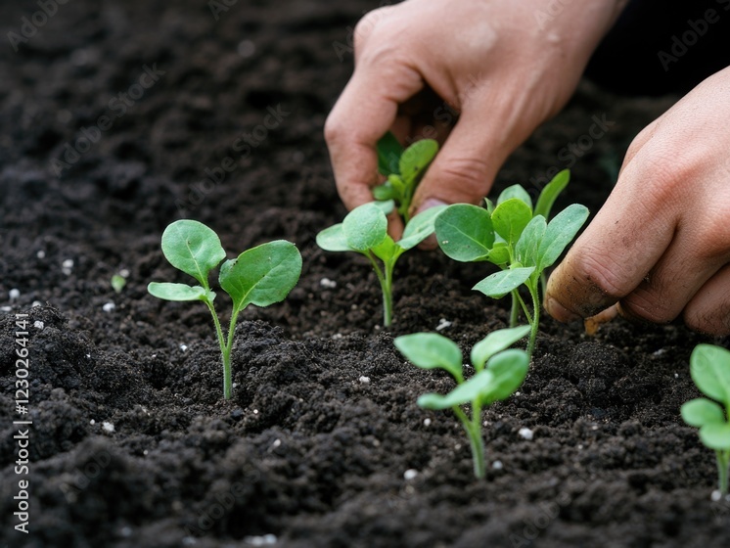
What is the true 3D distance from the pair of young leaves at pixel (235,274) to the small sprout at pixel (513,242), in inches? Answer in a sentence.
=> The small sprout at pixel (513,242) lies at a distance from the pair of young leaves at pixel (235,274) of about 4.1 inches.
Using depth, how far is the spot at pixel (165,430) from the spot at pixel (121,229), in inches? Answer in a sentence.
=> The segment joining the spot at pixel (165,430) and the spot at pixel (121,229) has a length of 8.0 inches.
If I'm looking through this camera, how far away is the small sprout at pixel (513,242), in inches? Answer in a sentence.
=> The picture puts the small sprout at pixel (513,242) at a depth of 19.4 inches.
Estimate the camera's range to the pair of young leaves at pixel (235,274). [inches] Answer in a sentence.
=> From the lens, the pair of young leaves at pixel (235,274) is about 19.0 inches away.
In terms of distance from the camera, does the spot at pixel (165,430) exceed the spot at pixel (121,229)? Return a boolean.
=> False
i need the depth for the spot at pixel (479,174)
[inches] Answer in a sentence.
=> The distance between the lens and the spot at pixel (479,174) is 22.1 inches.
